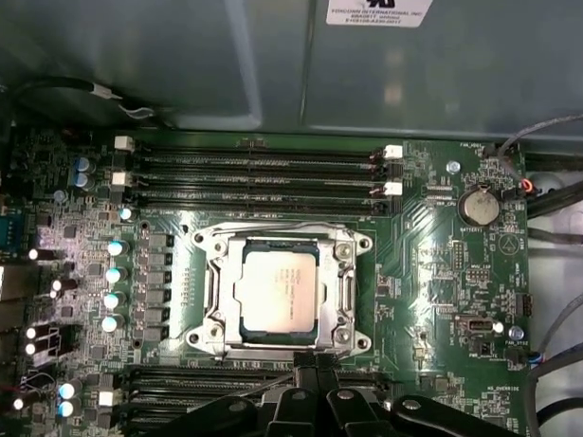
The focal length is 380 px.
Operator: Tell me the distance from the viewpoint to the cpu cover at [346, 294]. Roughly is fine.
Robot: The cpu cover at [346, 294] lies at roughly 21 cm from the camera.
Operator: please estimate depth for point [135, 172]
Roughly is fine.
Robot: Along the camera's viewing axis, point [135, 172] is 21 cm out.
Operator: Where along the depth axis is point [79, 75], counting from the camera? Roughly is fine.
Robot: The depth of point [79, 75] is 17 cm.
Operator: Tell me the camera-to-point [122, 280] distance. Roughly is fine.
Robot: Relative to the camera, point [122, 280] sits at a depth of 21 cm.
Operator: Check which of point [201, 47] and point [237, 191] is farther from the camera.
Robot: Between point [201, 47] and point [237, 191], the object deeper in the scene is point [237, 191].
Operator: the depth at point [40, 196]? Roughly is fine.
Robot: The camera is separated from point [40, 196] by 22 cm.
